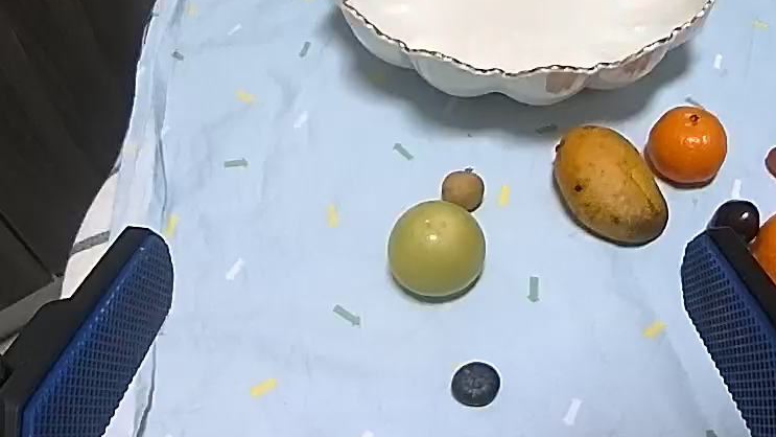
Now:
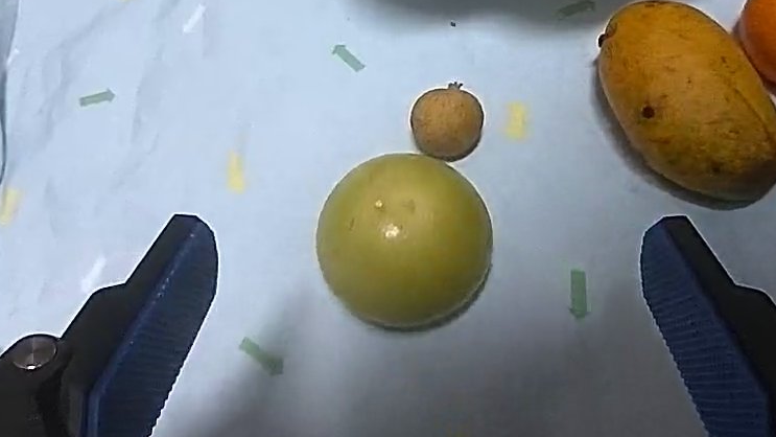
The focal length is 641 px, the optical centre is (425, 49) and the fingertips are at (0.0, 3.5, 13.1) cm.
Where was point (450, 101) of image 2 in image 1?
[465, 179]
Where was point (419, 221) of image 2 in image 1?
[448, 232]
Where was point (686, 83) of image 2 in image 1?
[601, 172]
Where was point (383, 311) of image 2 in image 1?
[422, 287]
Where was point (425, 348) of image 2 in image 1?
[443, 312]
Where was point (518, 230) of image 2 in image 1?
[500, 252]
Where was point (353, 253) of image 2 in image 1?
[409, 250]
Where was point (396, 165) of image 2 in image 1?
[436, 205]
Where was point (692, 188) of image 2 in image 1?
[603, 234]
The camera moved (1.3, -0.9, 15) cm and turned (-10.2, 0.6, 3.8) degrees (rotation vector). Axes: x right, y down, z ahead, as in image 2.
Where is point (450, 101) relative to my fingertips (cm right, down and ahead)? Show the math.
Same point in image 1: (465, 179)
Lens distortion: too large to triangulate
Estimated depth ≈ 20.1 cm
Right of the camera = (x − centre x) × depth / focal length = (450 − 425) × 20.1 / 641 = 0.8 cm
Down from the camera = (y − centre y) × depth / focal length = (101 − 49) × 20.1 / 641 = 1.6 cm
Offset = (right, down, depth) − fingertips = (0.8, 1.6, 20.1) − (0.0, 3.5, 13.1) = (0.8, -1.9, 7.0) cm
Would the fingertips close on that exact spot? no
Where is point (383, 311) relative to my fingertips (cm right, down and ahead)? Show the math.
Same point in image 1: (422, 287)
Lens distortion: large, but it has little effect on this depth
With the camera's turn undone = (422, 287) rotated by (10.2, -0.6, -3.8) degrees = (427, 164)
Shift in y = 164 − 311 = -147 px
Pixels from centre = 164 − 49 = 115 px
Depth = (focal length × move down − pixels from centre × move ahead) / shift = (641 × (-0.9) − 115 × 15) / (-147) = (-576.9 − 1725) / (-147) = -2301.9 / (-147) = 15.7 cm
Right of the camera ≈ -1.1 cm
Down from the camera ≈ 6.8 cm
Offset = (right, down, depth) − fingertips = (-1.1, 6.8, 15.7) − (0.0, 3.5, 13.1) = (-1.1, 3.3, 2.6) cm
Would the fingertips close on that exact spot? no
